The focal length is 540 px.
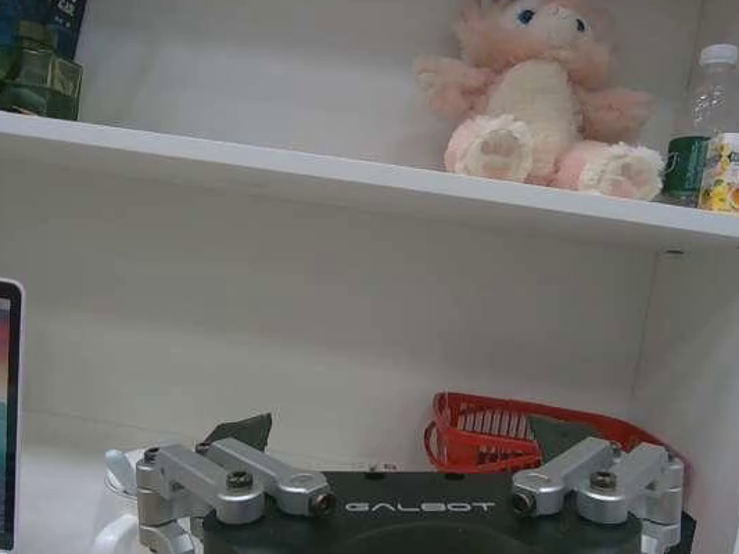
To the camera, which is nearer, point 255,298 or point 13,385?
point 13,385

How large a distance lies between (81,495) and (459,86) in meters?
0.559

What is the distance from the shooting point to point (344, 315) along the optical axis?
0.697 metres

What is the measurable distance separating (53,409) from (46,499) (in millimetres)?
256

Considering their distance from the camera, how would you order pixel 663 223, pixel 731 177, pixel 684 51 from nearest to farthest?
pixel 663 223 < pixel 731 177 < pixel 684 51

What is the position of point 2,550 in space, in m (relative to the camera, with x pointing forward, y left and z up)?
(0.392, 0.272, -0.203)

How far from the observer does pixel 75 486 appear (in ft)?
1.741

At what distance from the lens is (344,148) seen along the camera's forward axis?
691 millimetres

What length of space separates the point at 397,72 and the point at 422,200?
26.2 cm

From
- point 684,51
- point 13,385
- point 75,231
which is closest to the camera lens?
point 13,385

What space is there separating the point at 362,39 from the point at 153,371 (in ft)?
1.661

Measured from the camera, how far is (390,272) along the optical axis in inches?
27.25

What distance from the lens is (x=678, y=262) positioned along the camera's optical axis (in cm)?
61.7

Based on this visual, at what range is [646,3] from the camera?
2.175 feet

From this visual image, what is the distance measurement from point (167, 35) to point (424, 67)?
34.9 cm

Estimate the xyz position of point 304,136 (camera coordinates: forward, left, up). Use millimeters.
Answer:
(694, 82, 178)

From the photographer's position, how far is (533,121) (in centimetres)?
54.5

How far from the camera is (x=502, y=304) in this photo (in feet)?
2.248

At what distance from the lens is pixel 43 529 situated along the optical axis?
1.467 ft

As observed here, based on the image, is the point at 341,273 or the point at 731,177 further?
the point at 341,273

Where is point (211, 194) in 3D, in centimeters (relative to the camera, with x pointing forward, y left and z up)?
(70.3, 20.3, 10.6)

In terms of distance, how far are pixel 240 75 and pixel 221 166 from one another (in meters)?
0.267

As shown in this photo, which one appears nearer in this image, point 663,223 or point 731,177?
point 663,223
